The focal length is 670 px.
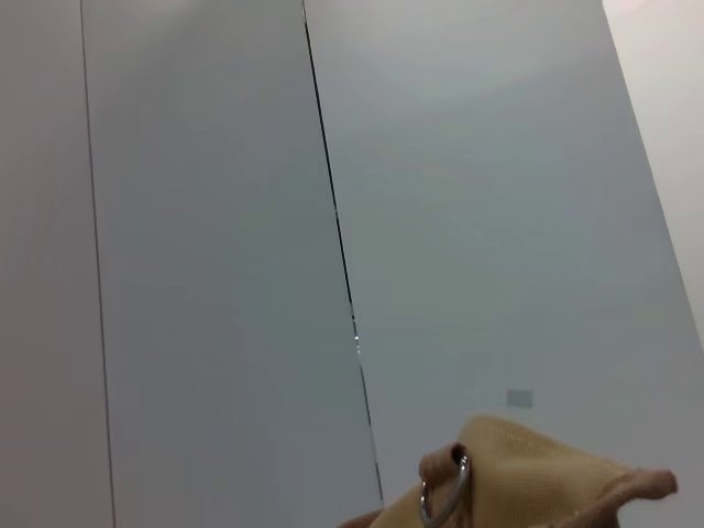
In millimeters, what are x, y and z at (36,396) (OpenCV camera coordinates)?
(-231, 97, 508)

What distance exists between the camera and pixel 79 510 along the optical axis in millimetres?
511

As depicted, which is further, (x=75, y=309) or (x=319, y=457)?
(x=319, y=457)

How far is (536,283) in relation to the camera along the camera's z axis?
0.78 m

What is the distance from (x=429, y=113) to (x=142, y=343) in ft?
1.58

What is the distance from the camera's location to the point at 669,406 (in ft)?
2.28

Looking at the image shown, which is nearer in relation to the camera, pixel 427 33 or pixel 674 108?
pixel 427 33

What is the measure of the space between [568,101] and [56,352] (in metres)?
0.61

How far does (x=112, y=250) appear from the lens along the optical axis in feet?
1.99

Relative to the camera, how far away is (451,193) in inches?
33.29

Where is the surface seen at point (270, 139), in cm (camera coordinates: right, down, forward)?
(-9.5, -16.4, 85.8)

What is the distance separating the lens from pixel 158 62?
2.385 ft

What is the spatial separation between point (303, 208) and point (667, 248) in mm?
429

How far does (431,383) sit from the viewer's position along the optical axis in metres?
0.82

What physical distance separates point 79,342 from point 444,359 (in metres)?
0.43

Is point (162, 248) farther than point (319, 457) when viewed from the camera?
No

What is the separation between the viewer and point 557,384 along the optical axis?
2.461ft

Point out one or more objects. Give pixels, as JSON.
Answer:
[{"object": "silver ring", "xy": [440, 501]}]
